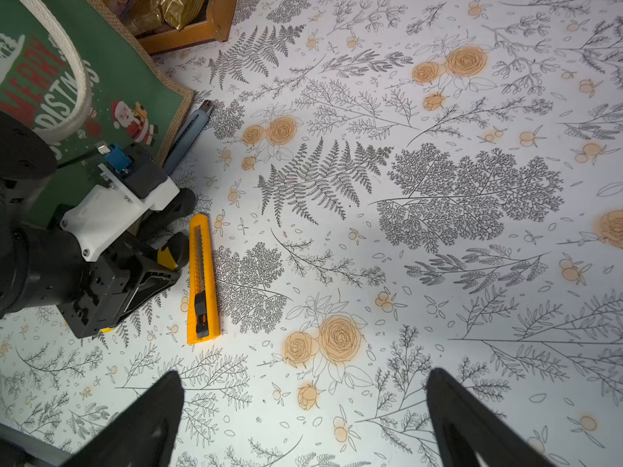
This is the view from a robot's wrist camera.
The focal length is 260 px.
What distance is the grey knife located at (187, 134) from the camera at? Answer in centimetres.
35.3 centimetres

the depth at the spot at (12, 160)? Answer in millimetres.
142 millimetres

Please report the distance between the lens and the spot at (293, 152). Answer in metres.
0.316 metres

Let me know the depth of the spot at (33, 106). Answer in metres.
0.224 metres

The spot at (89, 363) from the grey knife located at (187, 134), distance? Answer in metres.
0.293 metres

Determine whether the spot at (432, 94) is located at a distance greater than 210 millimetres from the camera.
yep

